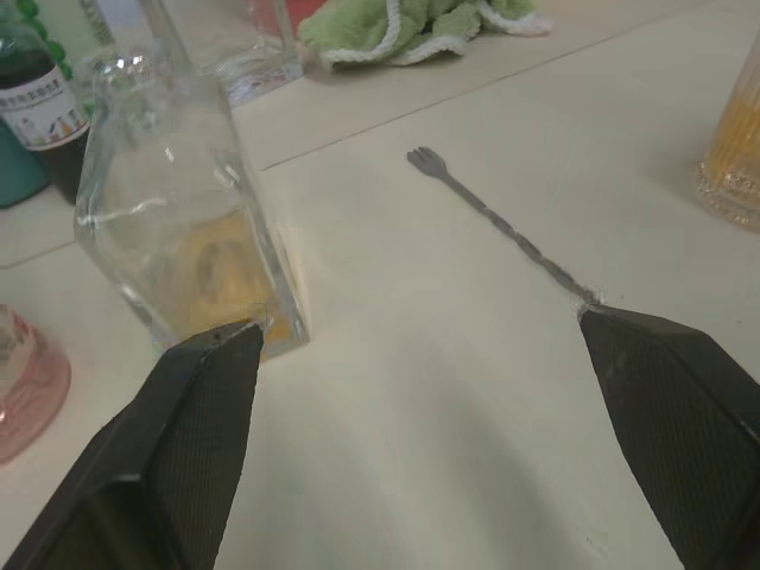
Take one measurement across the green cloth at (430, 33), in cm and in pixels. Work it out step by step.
Actual size ≈ 19.4 cm
Edge pixels: (299, 33), (543, 33)
Size in the image = 543 − 299 = 244 px
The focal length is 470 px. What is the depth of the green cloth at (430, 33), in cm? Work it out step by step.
Distance = focal length × actual size ÷ size in the image = 470 × 19.4 ÷ 244 = 37.4 cm
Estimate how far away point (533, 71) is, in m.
0.336
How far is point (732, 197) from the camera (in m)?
0.211
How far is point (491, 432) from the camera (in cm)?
15.3
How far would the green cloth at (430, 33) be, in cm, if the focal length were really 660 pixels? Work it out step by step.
Distance = focal length × actual size ÷ size in the image = 660 × 19.4 ÷ 244 = 52.5 cm
